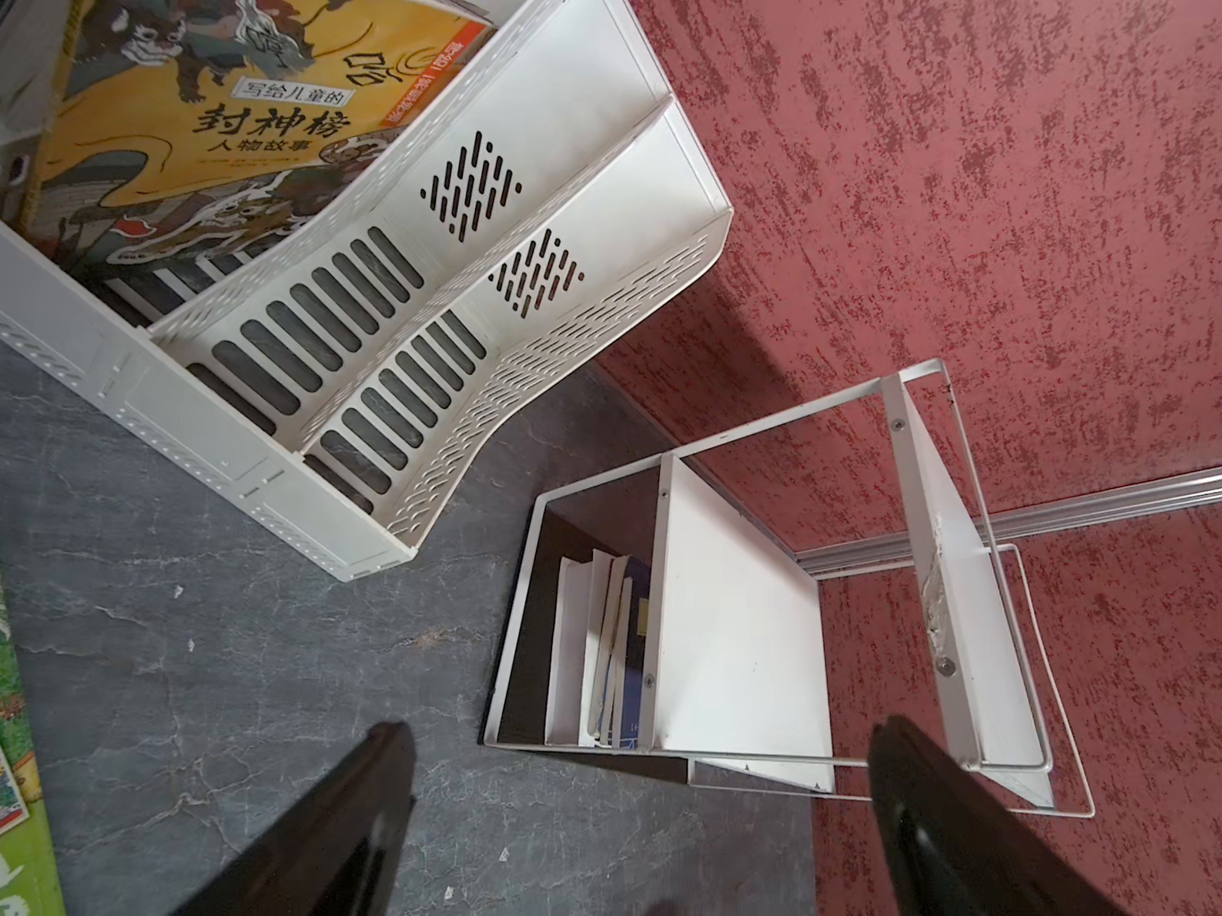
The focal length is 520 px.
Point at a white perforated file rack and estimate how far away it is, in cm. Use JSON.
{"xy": [327, 382], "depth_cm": 38.4}
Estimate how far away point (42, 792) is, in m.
0.237
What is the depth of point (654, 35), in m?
0.405
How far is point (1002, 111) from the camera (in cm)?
41.7
